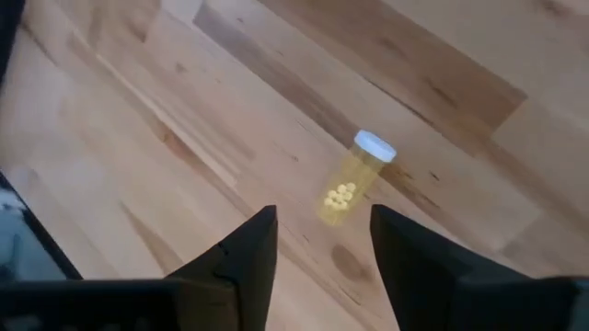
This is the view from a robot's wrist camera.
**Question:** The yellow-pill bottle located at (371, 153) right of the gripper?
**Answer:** Yes.

